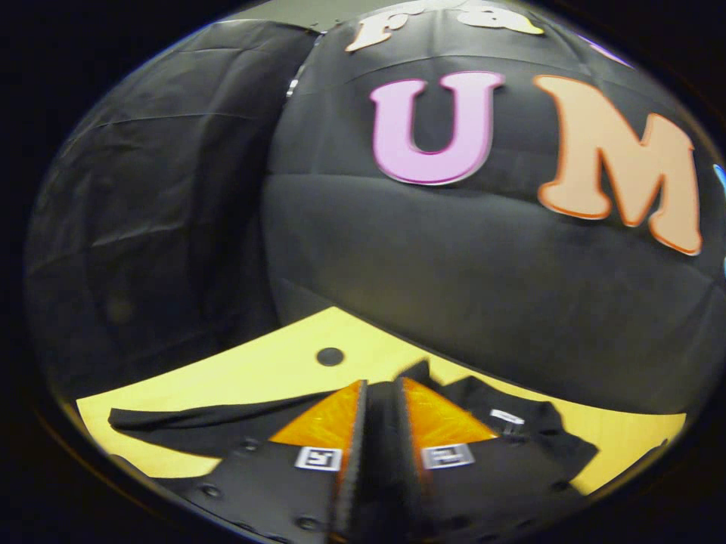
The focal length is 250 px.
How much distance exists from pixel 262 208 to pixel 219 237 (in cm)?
18.4

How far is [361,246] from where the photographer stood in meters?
0.53

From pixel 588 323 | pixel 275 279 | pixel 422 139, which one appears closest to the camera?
pixel 588 323

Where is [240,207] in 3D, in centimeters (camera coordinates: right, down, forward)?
(-42.4, -26.4, 77.1)

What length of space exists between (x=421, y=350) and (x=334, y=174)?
49.8 centimetres

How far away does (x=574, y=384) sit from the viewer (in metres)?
0.28

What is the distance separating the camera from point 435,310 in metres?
0.44

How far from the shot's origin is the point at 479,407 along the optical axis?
254mm

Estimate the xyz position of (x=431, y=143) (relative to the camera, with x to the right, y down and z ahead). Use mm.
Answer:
(124, -281, 406)

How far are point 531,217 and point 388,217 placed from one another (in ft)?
0.88

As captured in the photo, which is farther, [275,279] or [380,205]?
[275,279]

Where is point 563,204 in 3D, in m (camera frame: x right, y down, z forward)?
(0.304, -0.130, 0.280)

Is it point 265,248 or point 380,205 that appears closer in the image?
point 380,205

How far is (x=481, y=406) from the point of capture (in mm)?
255

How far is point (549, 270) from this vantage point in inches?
12.46

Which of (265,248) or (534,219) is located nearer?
(534,219)

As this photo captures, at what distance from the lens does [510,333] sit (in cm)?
36.1

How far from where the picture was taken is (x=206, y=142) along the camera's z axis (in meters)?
0.58

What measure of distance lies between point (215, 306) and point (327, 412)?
2.695 feet

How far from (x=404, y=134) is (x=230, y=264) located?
2.296ft

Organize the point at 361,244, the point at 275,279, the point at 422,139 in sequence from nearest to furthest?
1. the point at 422,139
2. the point at 361,244
3. the point at 275,279

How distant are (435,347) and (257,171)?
85.9 cm

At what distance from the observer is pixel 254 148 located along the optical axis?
2.428ft
